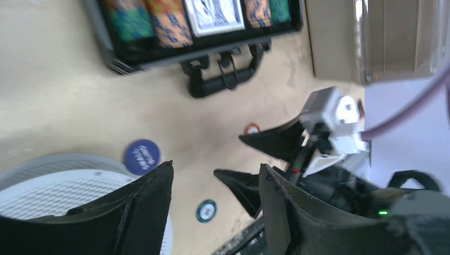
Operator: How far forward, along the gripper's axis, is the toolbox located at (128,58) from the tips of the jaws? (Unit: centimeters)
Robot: Around 13.3 cm forward.
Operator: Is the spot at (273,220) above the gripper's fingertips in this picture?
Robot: No.
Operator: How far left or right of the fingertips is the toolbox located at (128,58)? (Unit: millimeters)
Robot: Probably 96 mm to the left.
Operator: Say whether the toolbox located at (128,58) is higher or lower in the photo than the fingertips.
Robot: The toolbox located at (128,58) is higher in the photo.
